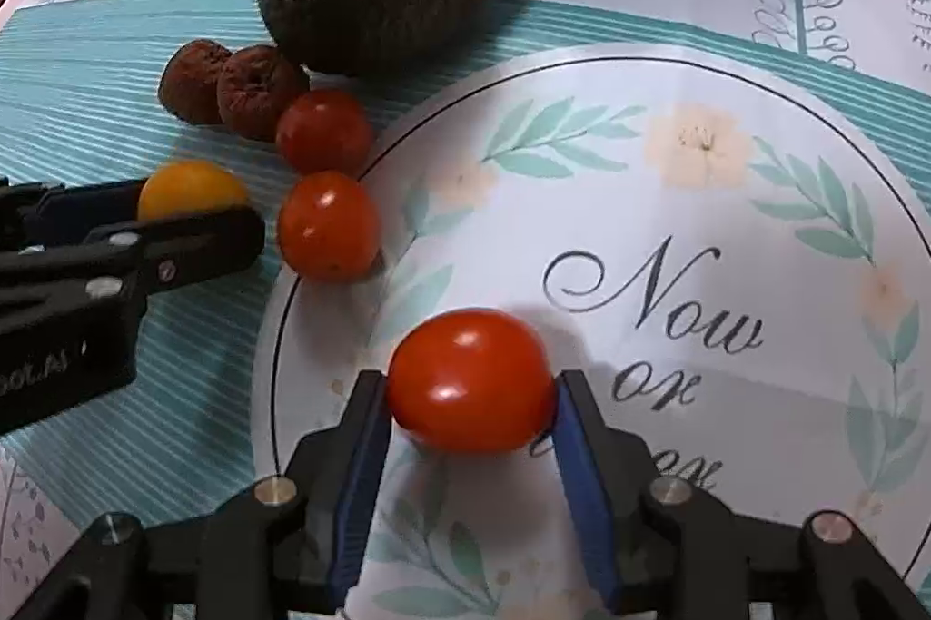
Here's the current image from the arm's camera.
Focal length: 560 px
[request] Towing the red tomato near (x=470, y=384) and the hairy brown fruit near (x=187, y=84) away from the lens together, is the hairy brown fruit near (x=187, y=84) the trailing one?
[reply] no
[request] If the hairy brown fruit near (x=187, y=84) and the red tomato near (x=470, y=384) traded places, would the red tomato near (x=470, y=384) end up to the right or left of the hairy brown fruit near (x=187, y=84)?
[reply] left
[request] If the photo is rotated 90 degrees clockwise, which ends up farther left: the red tomato near (x=470, y=384) or the hairy brown fruit near (x=187, y=84)?
[reply] the red tomato
[request] From the camera's view, would pushing the red tomato near (x=470, y=384) on its left side make it slide toward the hairy brown fruit near (x=187, y=84)?
[reply] no
